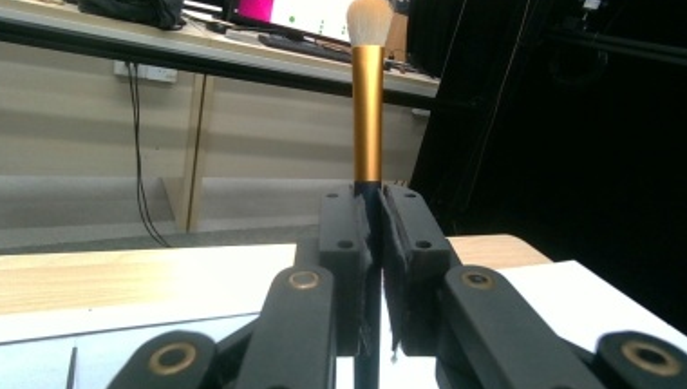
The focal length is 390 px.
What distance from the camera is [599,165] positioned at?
1.161 metres

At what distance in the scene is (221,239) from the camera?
1561 mm

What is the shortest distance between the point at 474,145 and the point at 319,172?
0.655 m

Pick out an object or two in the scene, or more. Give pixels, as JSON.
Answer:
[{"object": "brush", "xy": [366, 104]}]

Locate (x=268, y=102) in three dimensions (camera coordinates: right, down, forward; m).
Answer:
(-0.280, -0.343, 1.449)

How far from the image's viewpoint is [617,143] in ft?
3.672

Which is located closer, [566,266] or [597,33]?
[566,266]

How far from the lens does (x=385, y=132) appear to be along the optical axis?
180.6 cm

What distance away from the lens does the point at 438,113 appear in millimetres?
1344

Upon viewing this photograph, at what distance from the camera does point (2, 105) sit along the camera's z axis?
1041mm

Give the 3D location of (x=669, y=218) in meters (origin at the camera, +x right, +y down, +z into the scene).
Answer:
(0.798, 0.058, 0.977)

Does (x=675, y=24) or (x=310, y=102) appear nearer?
(x=675, y=24)

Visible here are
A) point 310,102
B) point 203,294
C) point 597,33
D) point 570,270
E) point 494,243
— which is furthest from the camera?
point 310,102

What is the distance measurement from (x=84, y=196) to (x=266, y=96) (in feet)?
2.515

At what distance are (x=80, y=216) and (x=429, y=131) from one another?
1.290 meters

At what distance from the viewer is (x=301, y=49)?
1519 millimetres

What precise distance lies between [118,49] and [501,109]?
118.2cm

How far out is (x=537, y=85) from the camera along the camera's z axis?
4.558 feet
